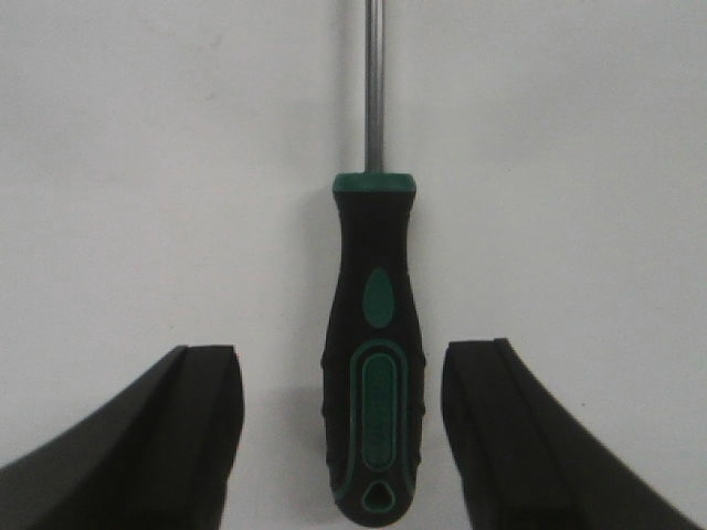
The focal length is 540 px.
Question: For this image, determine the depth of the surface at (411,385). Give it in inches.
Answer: Approx. 6.2 inches.

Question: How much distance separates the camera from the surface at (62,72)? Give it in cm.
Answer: Approx. 17.2 centimetres.

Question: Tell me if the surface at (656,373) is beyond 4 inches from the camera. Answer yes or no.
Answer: Yes.

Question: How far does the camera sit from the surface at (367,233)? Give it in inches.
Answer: Approx. 6.1 inches.

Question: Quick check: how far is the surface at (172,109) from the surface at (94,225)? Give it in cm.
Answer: Approx. 4.6 centimetres.

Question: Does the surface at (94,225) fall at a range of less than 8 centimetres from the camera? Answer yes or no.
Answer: No.

